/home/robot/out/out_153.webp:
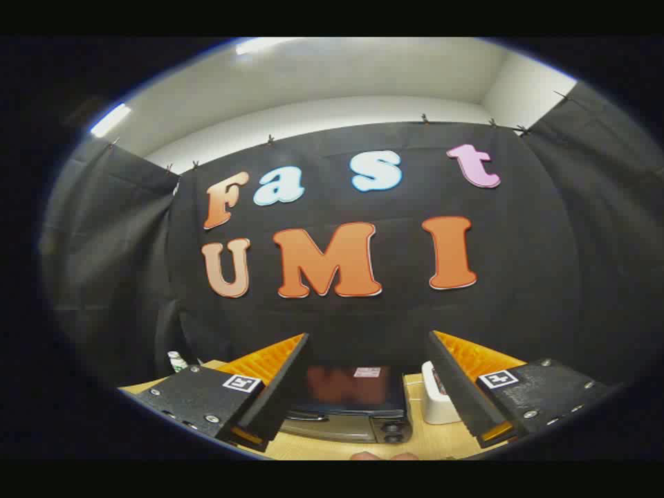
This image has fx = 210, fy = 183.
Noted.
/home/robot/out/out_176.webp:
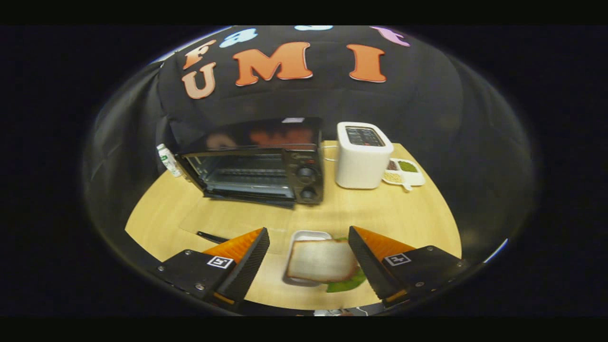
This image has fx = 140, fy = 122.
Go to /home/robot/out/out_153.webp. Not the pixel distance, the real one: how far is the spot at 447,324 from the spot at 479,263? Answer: ~25.4 centimetres.
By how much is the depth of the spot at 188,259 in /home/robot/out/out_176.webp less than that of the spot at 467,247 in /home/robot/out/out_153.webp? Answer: 54.2 centimetres.
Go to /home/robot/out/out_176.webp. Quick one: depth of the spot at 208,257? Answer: ~7.6 centimetres.
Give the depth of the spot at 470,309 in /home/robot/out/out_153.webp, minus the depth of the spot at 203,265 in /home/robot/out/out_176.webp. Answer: 51.6 centimetres.
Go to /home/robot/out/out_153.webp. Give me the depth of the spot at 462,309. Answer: ~59.4 centimetres.
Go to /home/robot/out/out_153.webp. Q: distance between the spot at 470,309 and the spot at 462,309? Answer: ~3.6 centimetres.
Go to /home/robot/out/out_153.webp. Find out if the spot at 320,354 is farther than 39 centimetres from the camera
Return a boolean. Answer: True
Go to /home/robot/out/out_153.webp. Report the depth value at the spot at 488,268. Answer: ~57.2 centimetres.
